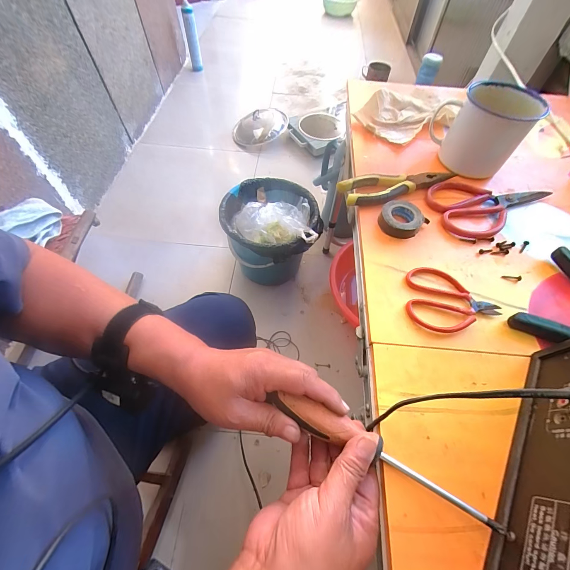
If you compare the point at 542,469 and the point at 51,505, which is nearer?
the point at 51,505

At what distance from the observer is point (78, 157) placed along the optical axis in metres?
1.011

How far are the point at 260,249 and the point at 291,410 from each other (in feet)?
1.814

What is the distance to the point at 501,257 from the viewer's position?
0.358m

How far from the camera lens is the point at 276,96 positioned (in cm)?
148.8

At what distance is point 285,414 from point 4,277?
265 mm

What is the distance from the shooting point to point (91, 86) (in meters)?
1.057

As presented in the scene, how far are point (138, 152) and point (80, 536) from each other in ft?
4.820

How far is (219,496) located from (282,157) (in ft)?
4.209

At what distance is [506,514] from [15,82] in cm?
131.0

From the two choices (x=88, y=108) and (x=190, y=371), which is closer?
(x=190, y=371)

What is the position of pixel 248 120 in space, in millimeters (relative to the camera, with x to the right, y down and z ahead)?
(-176, -802, 1360)

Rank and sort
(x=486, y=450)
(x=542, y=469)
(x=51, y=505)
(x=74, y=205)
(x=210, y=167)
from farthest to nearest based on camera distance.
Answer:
(x=210, y=167), (x=74, y=205), (x=486, y=450), (x=542, y=469), (x=51, y=505)

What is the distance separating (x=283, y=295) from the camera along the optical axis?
942 mm

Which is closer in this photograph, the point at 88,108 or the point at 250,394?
the point at 250,394

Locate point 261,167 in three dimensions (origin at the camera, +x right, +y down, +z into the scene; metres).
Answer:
(-0.116, -0.572, 1.361)

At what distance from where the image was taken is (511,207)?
39.9 centimetres

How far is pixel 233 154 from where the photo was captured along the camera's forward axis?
1349mm

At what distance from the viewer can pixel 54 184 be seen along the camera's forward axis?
921 millimetres

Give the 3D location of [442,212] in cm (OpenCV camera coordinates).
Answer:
(22.1, -10.1, 39.2)

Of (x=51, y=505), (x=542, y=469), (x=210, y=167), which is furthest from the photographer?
(x=210, y=167)

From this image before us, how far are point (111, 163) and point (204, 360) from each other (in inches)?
49.13

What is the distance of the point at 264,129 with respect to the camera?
1338mm
